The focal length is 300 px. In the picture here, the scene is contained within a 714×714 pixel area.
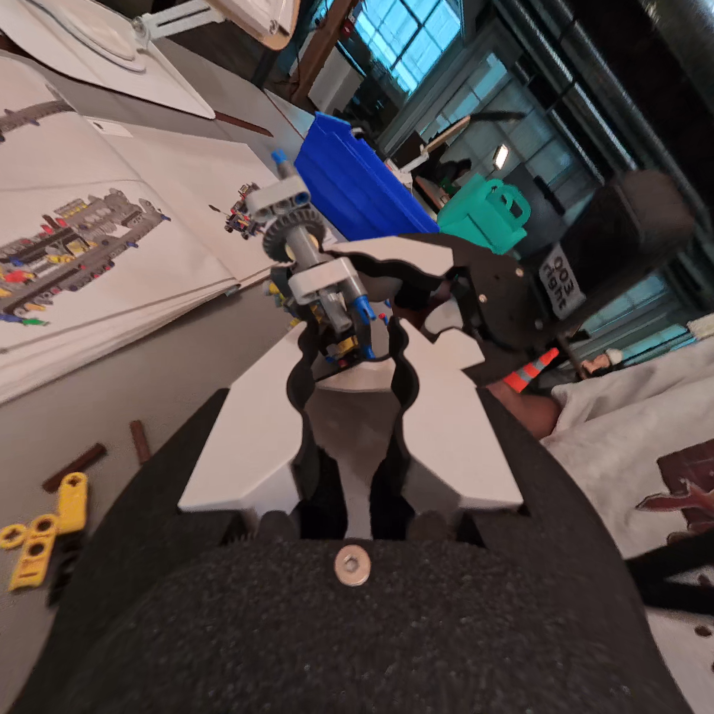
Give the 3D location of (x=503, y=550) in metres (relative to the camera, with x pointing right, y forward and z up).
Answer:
(0.027, 0.055, -0.036)

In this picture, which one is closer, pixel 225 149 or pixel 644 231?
pixel 644 231

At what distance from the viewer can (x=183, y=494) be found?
0.064 meters

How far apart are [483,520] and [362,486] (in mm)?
203

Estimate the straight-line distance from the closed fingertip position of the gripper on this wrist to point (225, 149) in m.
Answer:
0.401

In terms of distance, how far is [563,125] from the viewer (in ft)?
16.303

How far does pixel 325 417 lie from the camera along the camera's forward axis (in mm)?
262

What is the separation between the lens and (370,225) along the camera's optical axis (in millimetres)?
505

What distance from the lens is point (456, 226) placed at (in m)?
1.279

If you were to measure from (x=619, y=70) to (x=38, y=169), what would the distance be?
5.666m

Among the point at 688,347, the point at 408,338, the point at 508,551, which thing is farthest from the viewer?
the point at 688,347

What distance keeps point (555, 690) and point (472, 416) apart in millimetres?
53

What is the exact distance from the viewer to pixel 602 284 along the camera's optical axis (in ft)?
0.502

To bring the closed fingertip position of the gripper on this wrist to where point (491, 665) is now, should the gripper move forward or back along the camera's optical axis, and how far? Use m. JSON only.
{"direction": "back", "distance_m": 0.113}

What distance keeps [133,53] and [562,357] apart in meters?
4.451

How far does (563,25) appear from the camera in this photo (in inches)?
146.27

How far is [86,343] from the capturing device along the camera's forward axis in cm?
16.2

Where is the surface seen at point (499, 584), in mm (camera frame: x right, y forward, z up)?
(23, 47, -36)

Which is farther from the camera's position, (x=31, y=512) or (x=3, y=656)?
(x=31, y=512)

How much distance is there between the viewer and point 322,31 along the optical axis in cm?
335.1

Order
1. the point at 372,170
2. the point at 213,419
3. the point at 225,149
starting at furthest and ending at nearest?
1. the point at 372,170
2. the point at 225,149
3. the point at 213,419

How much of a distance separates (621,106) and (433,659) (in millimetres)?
5816

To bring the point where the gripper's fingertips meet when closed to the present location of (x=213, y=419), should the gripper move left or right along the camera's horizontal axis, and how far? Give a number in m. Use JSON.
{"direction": "left", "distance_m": 0.040}

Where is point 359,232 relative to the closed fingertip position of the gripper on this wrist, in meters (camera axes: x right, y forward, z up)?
(0.004, 0.366, 0.202)

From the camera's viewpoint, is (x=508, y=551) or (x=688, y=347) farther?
(x=688, y=347)

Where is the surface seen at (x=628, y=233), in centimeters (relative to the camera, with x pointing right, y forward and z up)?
(12.0, 13.2, 5.5)

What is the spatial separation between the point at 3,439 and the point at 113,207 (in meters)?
0.164
